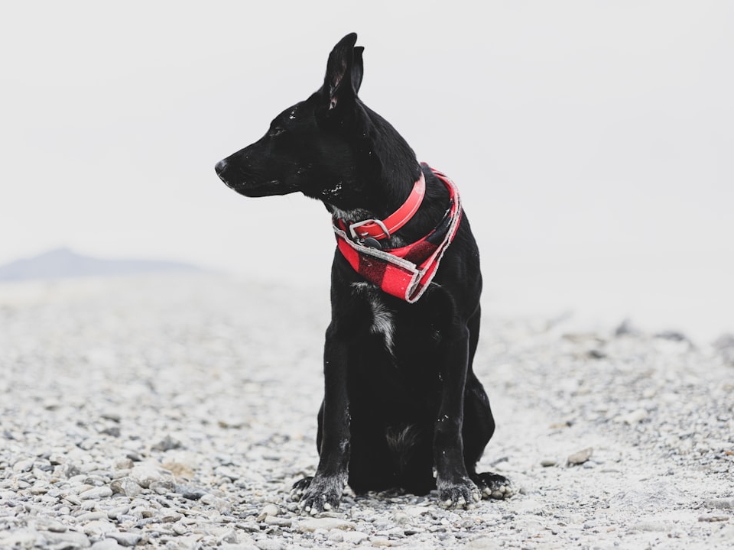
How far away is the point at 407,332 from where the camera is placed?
476cm

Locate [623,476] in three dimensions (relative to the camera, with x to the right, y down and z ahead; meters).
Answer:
(1.75, 1.37, 5.42)

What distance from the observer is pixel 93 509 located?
411 cm

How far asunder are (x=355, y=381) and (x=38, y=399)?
5091mm

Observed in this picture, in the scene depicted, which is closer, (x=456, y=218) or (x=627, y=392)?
(x=456, y=218)

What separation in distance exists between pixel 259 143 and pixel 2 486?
2.49 meters

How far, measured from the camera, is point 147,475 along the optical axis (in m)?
4.98

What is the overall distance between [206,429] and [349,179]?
4.41 metres

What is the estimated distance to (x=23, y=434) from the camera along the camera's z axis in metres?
6.65

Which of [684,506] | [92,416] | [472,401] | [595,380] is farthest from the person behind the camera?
[595,380]

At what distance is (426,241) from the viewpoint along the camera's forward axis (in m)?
4.62

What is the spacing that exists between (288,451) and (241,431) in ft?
3.42

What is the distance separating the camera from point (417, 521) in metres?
4.40

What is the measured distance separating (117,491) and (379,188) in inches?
91.8

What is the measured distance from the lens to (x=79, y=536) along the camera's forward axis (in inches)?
134

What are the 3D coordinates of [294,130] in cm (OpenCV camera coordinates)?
(-42, -84, 457)

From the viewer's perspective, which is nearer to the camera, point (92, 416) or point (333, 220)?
point (333, 220)

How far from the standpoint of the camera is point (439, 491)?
187 inches

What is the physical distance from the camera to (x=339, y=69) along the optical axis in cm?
439

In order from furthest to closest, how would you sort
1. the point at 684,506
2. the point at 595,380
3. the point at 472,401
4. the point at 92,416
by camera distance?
the point at 595,380 > the point at 92,416 > the point at 472,401 > the point at 684,506

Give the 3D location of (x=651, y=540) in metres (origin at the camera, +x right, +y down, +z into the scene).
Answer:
(1.29, 1.20, 3.60)

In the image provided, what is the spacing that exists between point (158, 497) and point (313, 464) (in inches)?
85.6

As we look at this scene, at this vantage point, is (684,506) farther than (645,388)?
No
